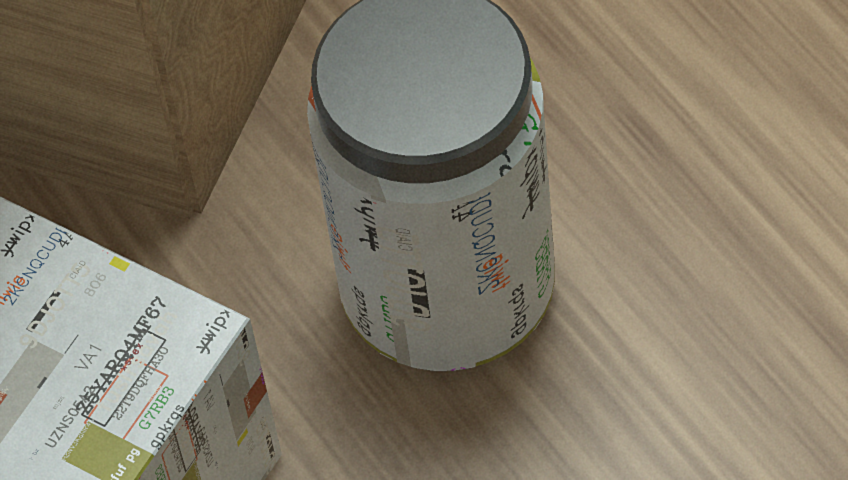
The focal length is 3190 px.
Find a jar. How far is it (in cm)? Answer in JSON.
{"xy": [434, 178], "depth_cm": 99.7}
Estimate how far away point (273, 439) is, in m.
1.075
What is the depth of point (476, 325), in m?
1.072
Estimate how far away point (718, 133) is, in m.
1.145
